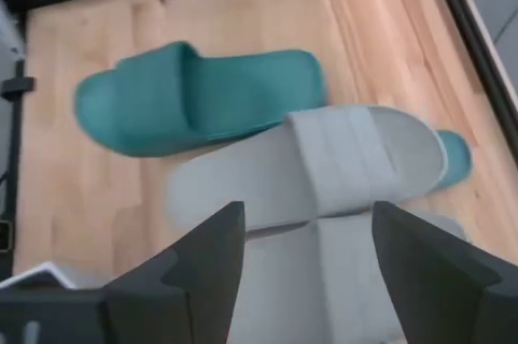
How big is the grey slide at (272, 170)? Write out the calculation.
True span ≈ 25.6 cm
Endpoints: (167, 187), (443, 144)
Span in the image = sqrt((443 - 167)^2 + (187 - 144)^2) = 279 px
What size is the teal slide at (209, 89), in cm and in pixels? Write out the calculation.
True span ≈ 25.4 cm
Endpoints: (78, 120), (319, 64)
Span in the image = sqrt((319 - 78)^2 + (120 - 64)^2) = 247 px
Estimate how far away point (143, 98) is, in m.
0.33
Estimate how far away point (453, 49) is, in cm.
54.2
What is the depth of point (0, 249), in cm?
47.9
